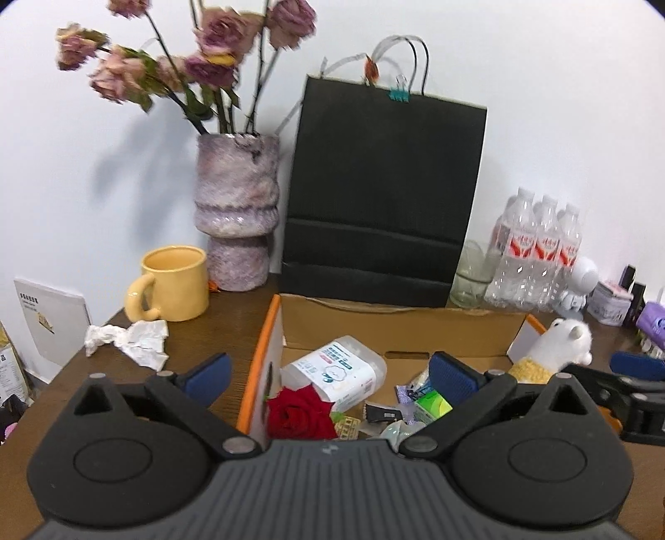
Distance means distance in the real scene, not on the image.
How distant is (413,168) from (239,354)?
32.9 centimetres

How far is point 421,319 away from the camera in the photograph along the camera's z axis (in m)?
0.357

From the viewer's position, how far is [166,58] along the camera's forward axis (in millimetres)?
324

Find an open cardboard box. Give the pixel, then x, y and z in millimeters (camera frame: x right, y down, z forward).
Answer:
[399, 328], at (82, 60, 362)

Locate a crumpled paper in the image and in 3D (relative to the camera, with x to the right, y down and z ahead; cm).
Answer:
(129, 339), at (-24.1, 7.3, 31.1)

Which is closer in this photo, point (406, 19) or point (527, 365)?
point (527, 365)

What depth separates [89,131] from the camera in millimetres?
478

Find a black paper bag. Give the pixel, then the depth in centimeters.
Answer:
(382, 191), 40.9 centimeters

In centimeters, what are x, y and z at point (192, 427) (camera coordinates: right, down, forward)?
(-3.3, 3.6, 6.4)

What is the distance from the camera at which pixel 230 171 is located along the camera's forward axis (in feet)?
1.281

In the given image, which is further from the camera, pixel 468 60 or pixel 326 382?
pixel 468 60

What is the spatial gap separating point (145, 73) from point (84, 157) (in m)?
0.405

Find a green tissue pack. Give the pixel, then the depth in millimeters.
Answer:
(432, 405), 252 millimeters

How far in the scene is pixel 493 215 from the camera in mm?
523

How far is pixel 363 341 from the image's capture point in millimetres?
368

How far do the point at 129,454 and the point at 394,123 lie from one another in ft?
1.407

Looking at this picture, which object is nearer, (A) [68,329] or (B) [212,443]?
(B) [212,443]

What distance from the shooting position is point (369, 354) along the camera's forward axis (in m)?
0.302

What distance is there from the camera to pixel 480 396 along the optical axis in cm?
7.8

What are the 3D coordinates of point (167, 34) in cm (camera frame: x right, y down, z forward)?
(-31.4, -46.8, 39.4)

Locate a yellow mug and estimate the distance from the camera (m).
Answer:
[173, 285], 0.364 m

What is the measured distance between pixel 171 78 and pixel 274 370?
0.399 m
